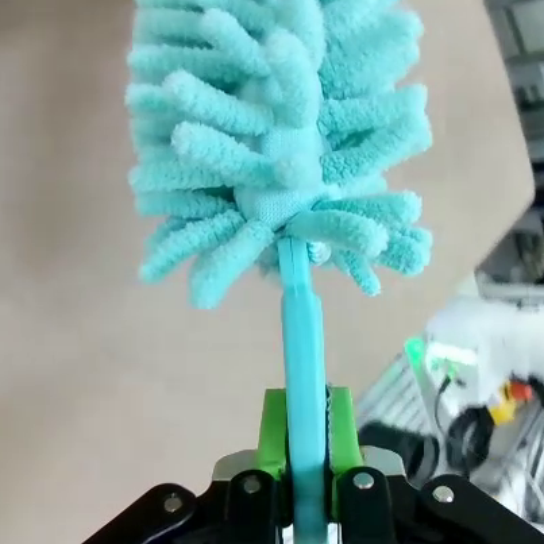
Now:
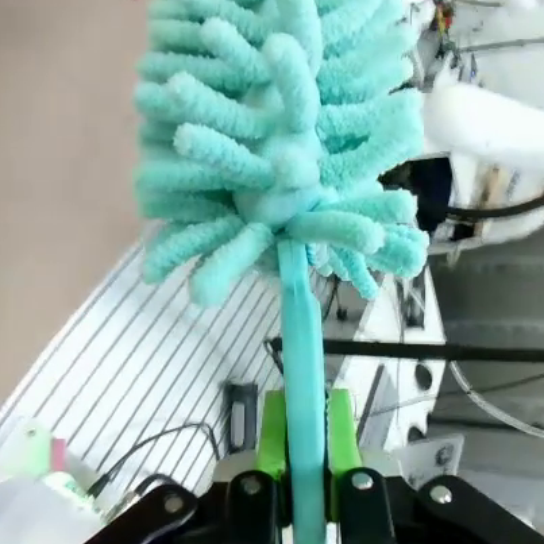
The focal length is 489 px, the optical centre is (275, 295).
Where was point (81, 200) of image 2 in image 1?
hidden
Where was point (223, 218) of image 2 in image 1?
moved
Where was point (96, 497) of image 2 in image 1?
out of view
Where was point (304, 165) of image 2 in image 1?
moved
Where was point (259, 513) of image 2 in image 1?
on the gripper
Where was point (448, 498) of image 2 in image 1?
on the gripper
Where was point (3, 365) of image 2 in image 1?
out of view
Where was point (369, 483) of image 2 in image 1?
on the gripper
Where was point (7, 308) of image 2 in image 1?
out of view
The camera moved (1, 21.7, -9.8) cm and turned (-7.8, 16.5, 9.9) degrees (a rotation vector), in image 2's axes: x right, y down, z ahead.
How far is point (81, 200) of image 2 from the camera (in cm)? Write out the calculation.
In image 1: hidden, so can't triangulate
Depth by eye ~ 39.9 cm
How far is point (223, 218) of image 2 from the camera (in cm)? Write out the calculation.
In image 1: it moved, so can't triangulate
Depth by eye ~ 13.0 cm
